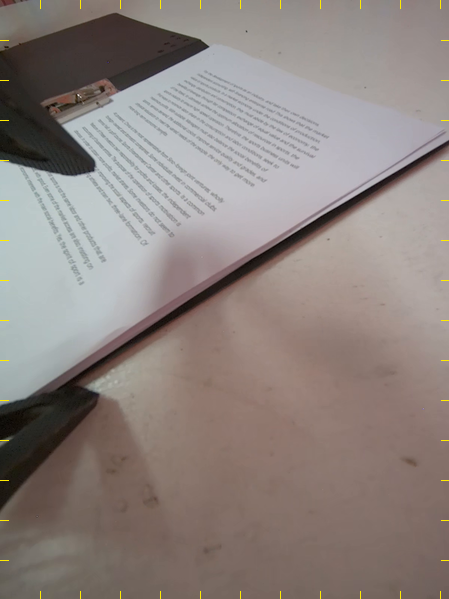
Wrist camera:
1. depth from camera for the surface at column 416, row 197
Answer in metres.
0.124 metres.
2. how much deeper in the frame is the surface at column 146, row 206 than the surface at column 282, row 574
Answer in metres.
0.070 metres.
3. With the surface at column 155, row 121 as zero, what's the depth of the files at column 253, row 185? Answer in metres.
-0.045 metres.
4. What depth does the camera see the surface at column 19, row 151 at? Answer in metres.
0.077 metres.
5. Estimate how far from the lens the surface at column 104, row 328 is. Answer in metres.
0.111 metres.
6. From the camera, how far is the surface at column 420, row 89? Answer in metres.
0.167 metres.
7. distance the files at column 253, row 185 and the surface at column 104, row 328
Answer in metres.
0.106 metres.
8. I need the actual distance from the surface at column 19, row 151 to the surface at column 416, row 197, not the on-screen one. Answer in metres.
0.161 metres.
